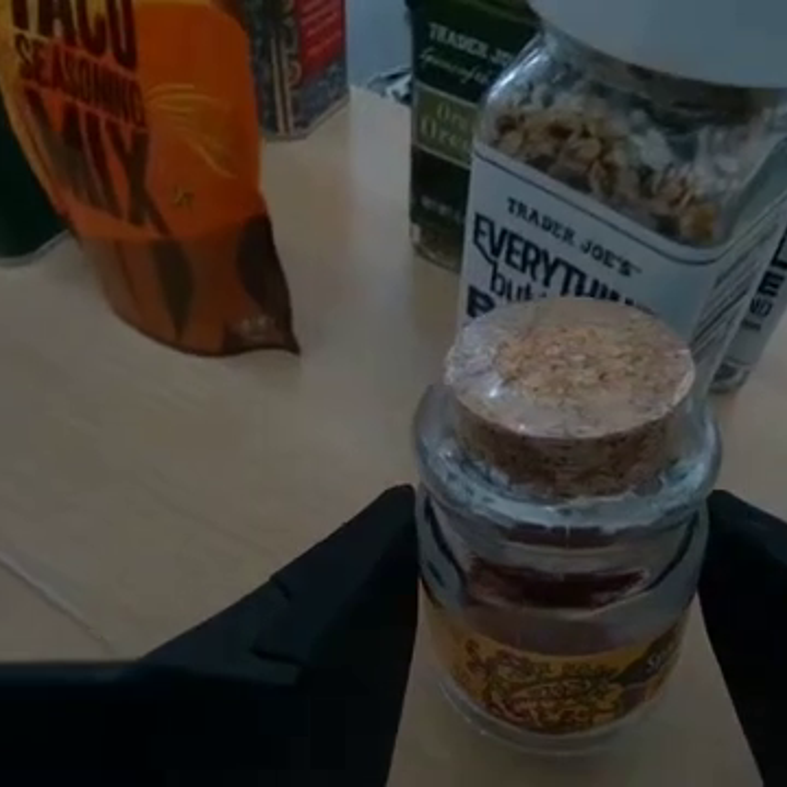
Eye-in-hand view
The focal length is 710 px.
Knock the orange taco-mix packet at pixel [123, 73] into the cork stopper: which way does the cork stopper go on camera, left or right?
Right.
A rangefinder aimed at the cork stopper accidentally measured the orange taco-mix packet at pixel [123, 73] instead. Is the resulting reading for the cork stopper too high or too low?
Too high.
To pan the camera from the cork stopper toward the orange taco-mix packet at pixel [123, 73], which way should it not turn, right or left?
Right.
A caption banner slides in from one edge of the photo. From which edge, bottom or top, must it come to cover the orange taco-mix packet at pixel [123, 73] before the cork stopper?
Top.
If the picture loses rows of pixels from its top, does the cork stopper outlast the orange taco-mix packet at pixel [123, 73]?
Yes.
